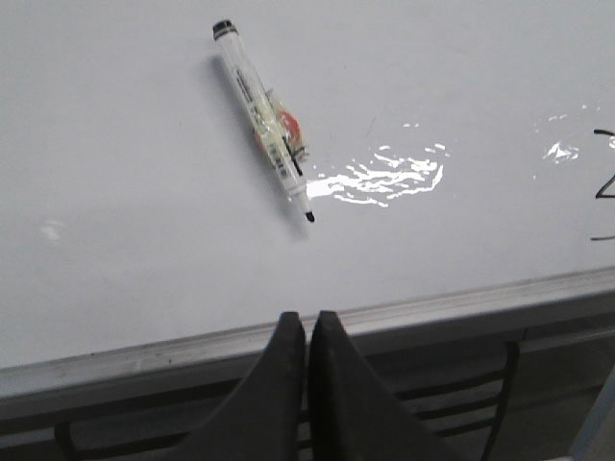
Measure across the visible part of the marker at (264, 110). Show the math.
Actual size ≈ 11.0 cm
Opposite edges: (215, 24), (306, 183)
Size in the image = √((306 - 215)² + (183 - 24)²) = 183 px
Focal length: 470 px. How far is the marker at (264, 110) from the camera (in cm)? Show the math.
Depth = focal length · actual size / size in the image = 470 · 11.0 / 183 = 28.3 cm
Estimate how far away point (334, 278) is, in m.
0.322
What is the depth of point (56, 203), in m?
0.300
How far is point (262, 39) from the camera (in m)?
0.315
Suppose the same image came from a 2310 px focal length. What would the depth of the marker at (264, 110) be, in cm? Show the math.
Depth = focal length · actual size / size in the image = 2310 · 11.0 / 183 = 138.9 cm
